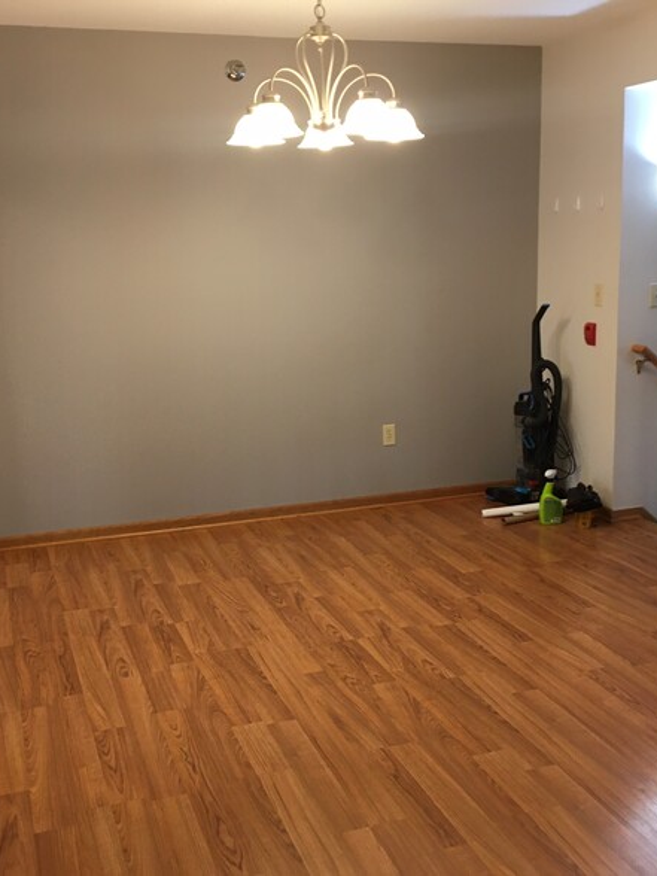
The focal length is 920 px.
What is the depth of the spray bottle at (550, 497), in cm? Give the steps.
Endpoints: (551, 468), (551, 525)
Physical size ≈ 29.3 cm
Apparent size = 525 - 468 = 57 px
Distance from the camera = focal length × physical size / apparent size = 920 × 29.3 / 57 = 472.9 cm
